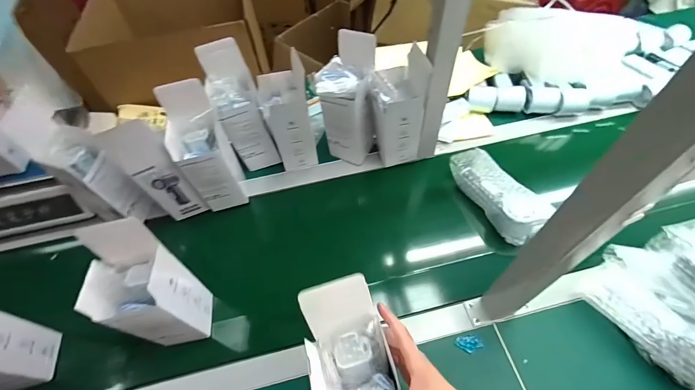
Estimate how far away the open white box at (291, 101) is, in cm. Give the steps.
Opposite edges: (289, 49), (309, 167)
Actual span: about 22.8 cm
Span in the image = sqrt((309 - 289)^2 + (167 - 49)^2) = 120 px
Focal length: about 340 px
Depth = focal length * actual span / span in the image = 340 * 22.8 / 120 = 64.6 cm
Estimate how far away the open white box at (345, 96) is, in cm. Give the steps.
Opposite edges: (345, 29), (341, 160)
Actual span: about 25.2 cm
Span in the image = sqrt((345 - 341)^2 + (160 - 29)^2) = 131 px
Depth = focal length * actual span / span in the image = 340 * 25.2 / 131 = 65.4 cm
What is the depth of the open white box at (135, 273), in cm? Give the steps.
Opposite edges: (74, 305), (213, 305)
Actual span: about 18.8 cm
Span in the image = 213 - 74 = 139 px
Depth = focal length * actual span / span in the image = 340 * 18.8 / 139 = 46.0 cm
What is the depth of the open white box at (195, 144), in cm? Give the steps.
Opposite edges: (168, 84), (228, 208)
Actual span: about 24.3 cm
Span in the image = sqrt((228 - 168)^2 + (208 - 84)^2) = 138 px
Depth = focal length * actual span / span in the image = 340 * 24.3 / 138 = 59.9 cm
